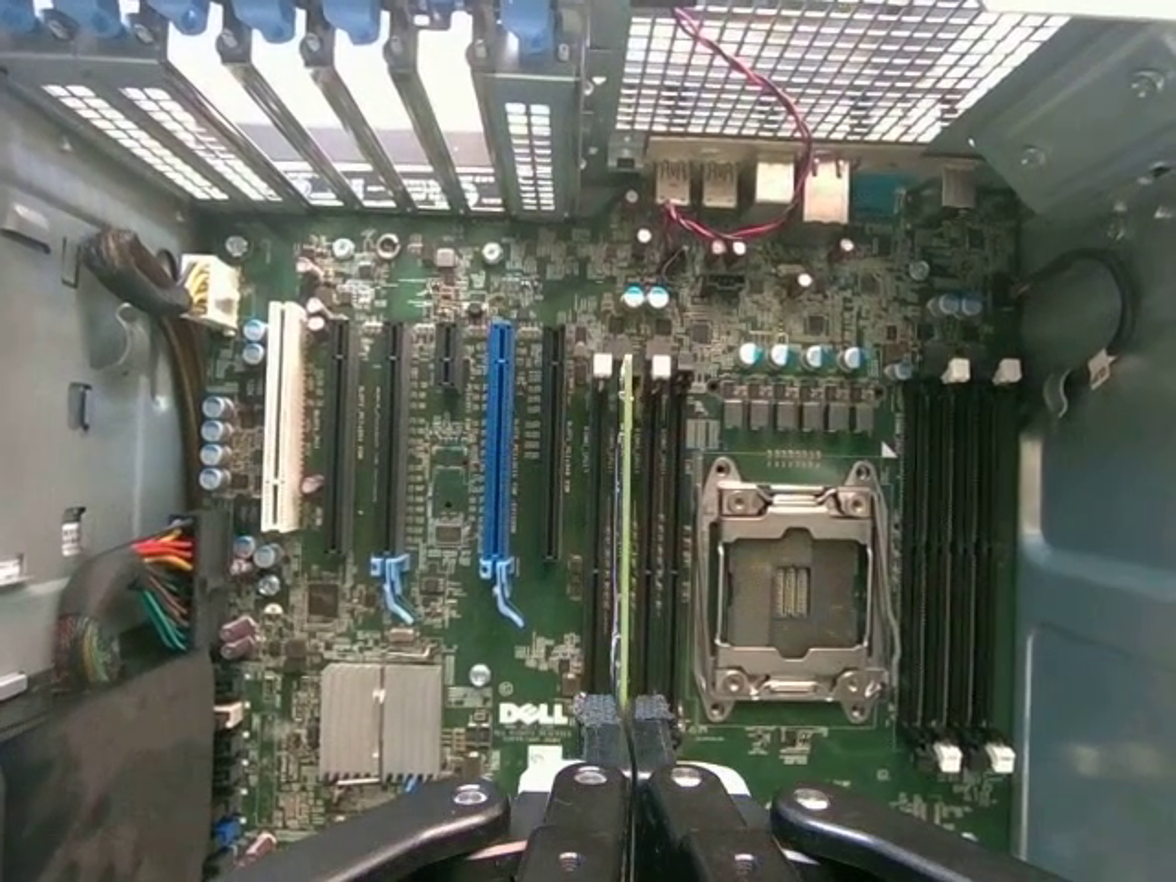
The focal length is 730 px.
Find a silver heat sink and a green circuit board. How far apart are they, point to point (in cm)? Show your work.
Silver heat sink: at (381, 721), depth ≈ 27.6 cm
Green circuit board: at (451, 489), depth ≈ 28.5 cm
Gap in the image plane ≈ 9.2 cm
Depth gap = 28.5 - 27.6 = 0.9 cm
Distance = sqrt(gap in the image plane^2 + depth gap^2) = sqrt(9.2^2 + 0.9^2) = 9.2 cm
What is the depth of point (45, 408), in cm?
20.8
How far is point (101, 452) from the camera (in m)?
0.233
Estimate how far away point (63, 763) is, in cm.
18.2
